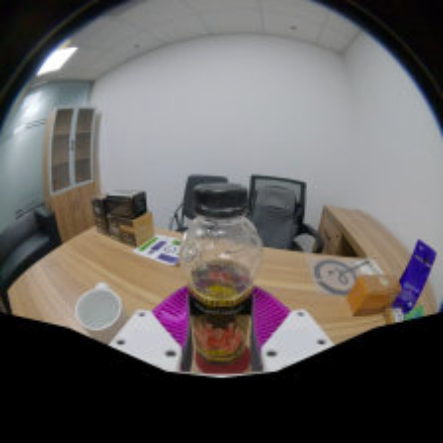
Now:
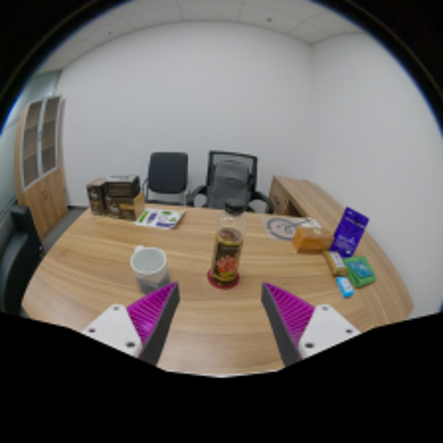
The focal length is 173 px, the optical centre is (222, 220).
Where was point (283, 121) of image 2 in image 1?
[331, 142]
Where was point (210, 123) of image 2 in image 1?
[252, 145]
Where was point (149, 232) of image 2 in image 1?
[144, 265]
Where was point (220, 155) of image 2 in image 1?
[263, 180]
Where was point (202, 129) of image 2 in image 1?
[244, 152]
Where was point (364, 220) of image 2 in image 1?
[432, 256]
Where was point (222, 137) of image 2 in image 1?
[266, 161]
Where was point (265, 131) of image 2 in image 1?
[313, 154]
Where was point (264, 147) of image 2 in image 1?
[312, 172]
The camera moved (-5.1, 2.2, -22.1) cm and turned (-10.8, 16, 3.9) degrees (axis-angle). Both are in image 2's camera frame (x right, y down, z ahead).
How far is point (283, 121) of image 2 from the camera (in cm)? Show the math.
Match in image 1: (331, 142)
Lens distortion: too large to triangulate
Depth ~ 151.3 cm
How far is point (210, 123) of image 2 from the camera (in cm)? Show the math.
Match in image 1: (252, 145)
Lens distortion: too large to triangulate
Depth ~ 152.6 cm
